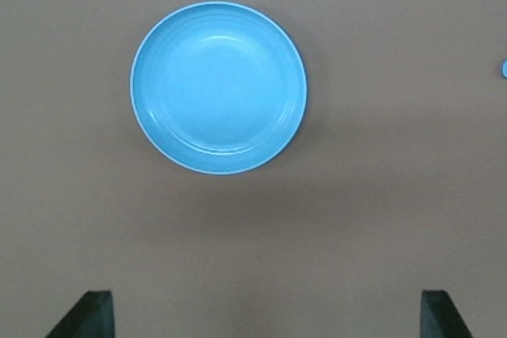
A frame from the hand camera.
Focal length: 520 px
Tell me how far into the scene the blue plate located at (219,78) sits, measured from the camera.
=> 602 mm.
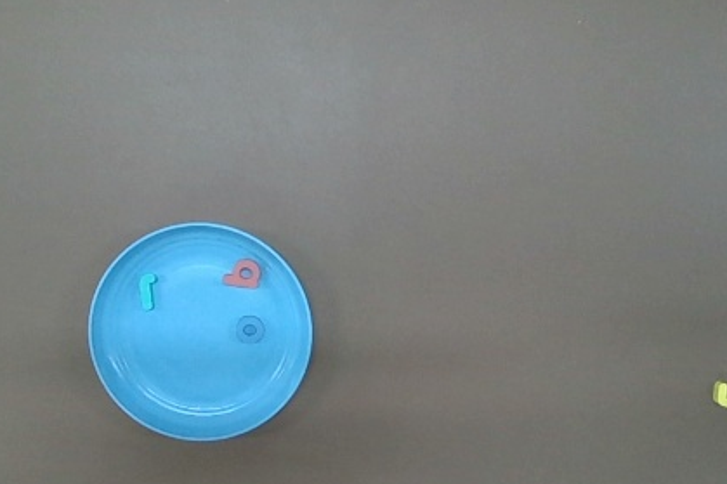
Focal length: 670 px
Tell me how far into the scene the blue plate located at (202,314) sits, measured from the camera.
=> 615 mm.
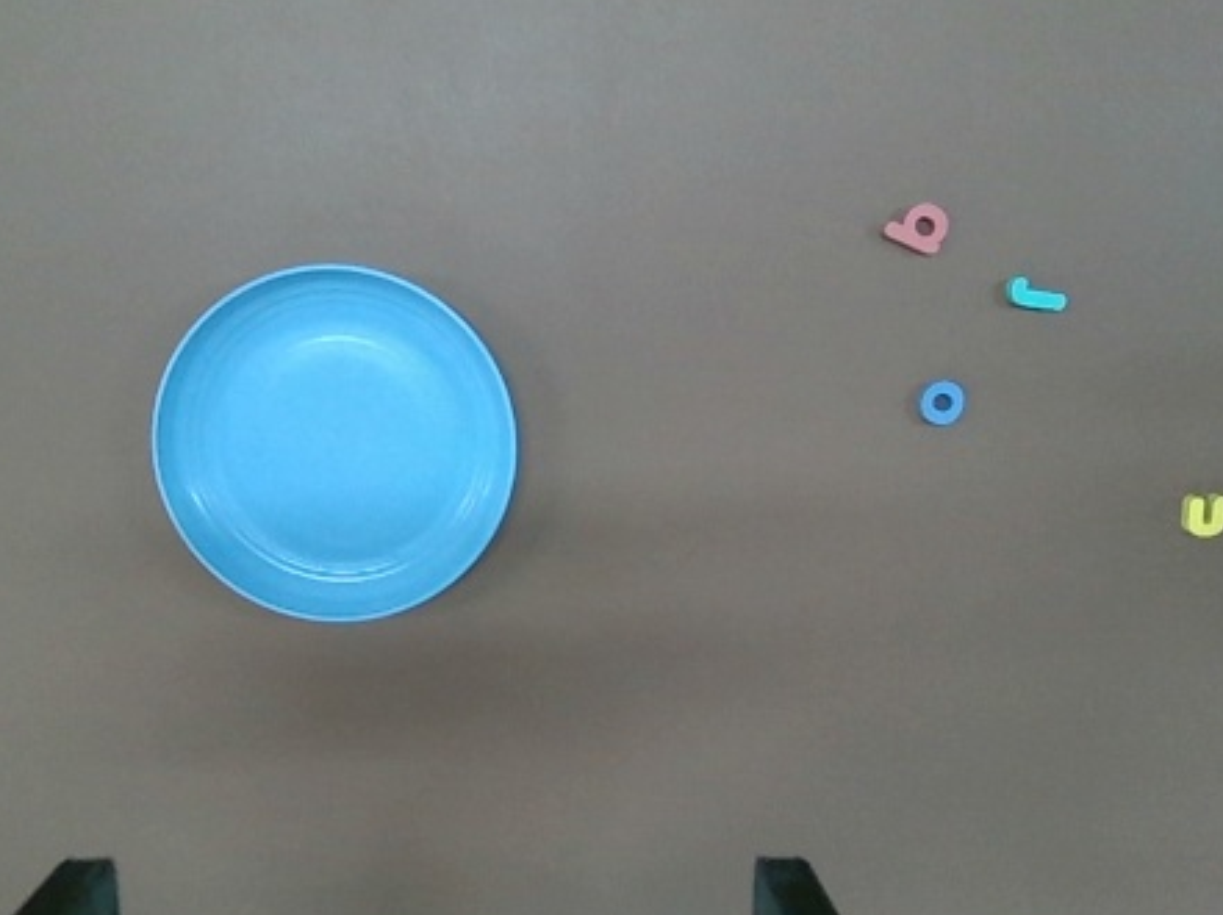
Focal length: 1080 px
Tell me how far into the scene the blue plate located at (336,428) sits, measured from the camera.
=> 604 mm.
